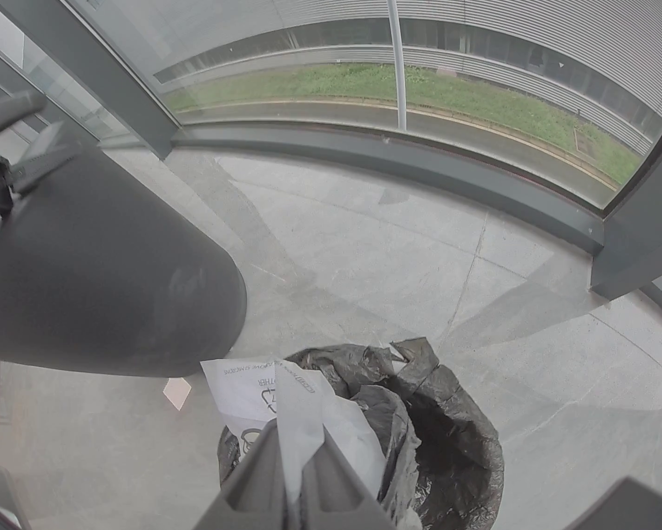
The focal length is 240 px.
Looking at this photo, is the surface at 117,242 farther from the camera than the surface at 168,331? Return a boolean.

false

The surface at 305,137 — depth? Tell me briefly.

Its depth is about 533 mm.

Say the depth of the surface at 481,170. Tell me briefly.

Close to 398 mm.

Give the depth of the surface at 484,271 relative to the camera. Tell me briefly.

Roughly 372 mm.

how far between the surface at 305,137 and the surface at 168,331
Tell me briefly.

Looks like 497 mm.

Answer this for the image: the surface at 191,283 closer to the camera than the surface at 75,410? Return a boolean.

true

